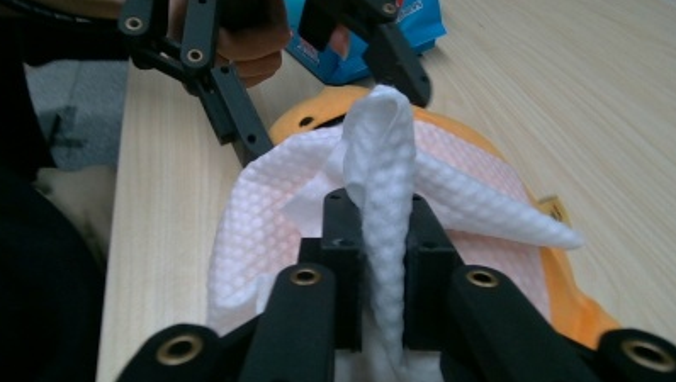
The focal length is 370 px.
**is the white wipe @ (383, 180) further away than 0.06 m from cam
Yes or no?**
yes

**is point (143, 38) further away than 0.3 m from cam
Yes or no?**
no

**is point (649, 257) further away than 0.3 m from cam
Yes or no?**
no

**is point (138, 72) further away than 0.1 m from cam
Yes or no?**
yes

